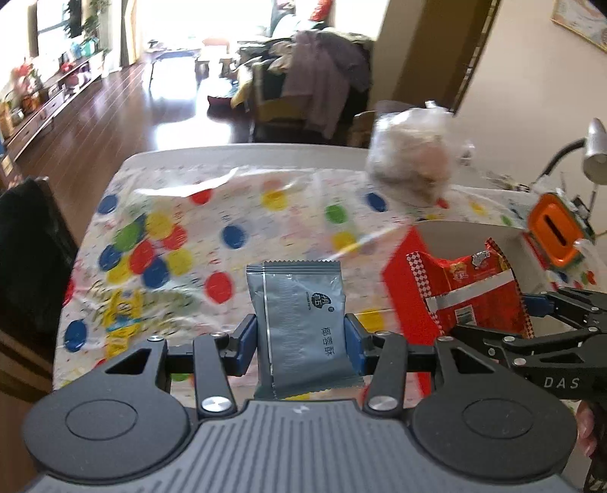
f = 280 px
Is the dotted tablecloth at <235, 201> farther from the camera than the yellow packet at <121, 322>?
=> Yes.
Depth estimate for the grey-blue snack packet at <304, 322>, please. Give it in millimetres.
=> 146mm.
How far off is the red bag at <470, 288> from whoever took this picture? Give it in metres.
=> 0.172m.
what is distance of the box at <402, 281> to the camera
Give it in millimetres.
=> 356mm.
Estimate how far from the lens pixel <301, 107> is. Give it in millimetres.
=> 1761mm.
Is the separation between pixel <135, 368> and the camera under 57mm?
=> No.
